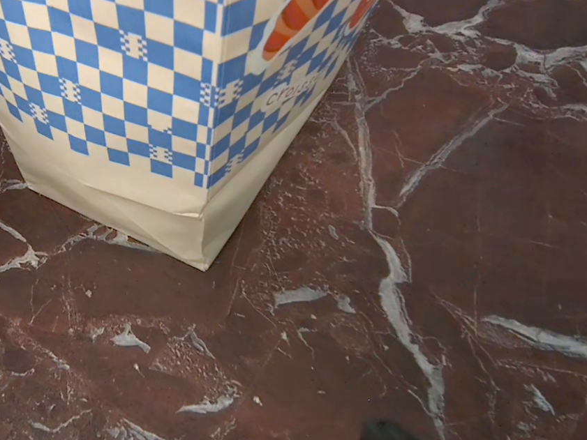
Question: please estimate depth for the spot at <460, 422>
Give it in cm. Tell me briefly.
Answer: The spot at <460, 422> is at a depth of 31.9 centimeters.

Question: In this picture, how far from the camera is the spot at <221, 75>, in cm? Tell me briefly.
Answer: Relative to the camera, the spot at <221, 75> sits at a depth of 17.4 centimeters.

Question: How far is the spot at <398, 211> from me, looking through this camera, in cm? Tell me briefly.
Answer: From the lens, the spot at <398, 211> is about 36.8 centimeters away.

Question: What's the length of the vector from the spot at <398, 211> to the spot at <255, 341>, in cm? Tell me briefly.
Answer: The real-world distance between the spot at <398, 211> and the spot at <255, 341> is approximately 13.2 centimeters.

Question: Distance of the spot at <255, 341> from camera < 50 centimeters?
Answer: yes

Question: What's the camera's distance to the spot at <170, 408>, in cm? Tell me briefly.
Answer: In camera coordinates, the spot at <170, 408> has a depth of 28.8 centimeters.

